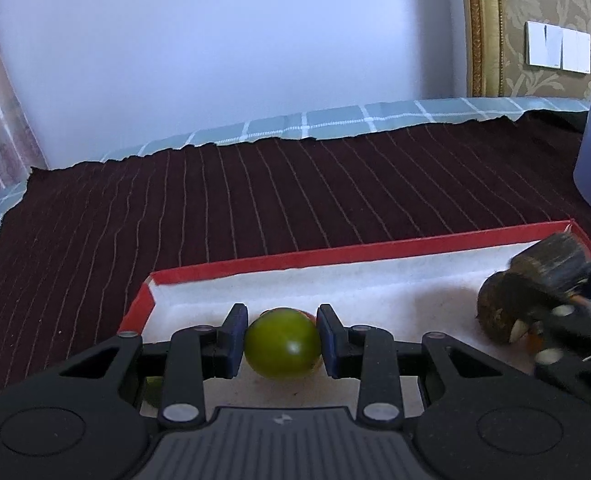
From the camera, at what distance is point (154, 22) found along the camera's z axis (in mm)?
618

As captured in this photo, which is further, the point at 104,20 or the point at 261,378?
the point at 104,20

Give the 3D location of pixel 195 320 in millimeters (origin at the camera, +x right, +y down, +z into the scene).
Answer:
(-70, 56, 227)

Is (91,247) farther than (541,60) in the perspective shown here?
No

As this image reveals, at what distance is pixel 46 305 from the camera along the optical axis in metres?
0.258

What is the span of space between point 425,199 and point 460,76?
18.49 inches

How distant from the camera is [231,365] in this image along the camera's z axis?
0.100 metres

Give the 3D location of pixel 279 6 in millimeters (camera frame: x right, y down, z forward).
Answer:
(-30, -482, 588)

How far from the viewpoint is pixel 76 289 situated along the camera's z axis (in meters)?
0.270

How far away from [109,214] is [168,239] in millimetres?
115

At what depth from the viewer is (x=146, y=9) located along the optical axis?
0.596 m

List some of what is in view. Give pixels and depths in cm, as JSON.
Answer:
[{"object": "green tomato", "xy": [281, 344], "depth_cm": 12.6}, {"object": "red tray", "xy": [377, 252], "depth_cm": 21.1}]

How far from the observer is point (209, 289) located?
0.226 metres

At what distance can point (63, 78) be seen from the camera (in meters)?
0.707

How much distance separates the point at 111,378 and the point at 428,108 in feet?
1.704

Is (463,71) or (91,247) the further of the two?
(463,71)

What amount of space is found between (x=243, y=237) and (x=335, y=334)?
0.193 m

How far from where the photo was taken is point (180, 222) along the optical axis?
12.77 inches
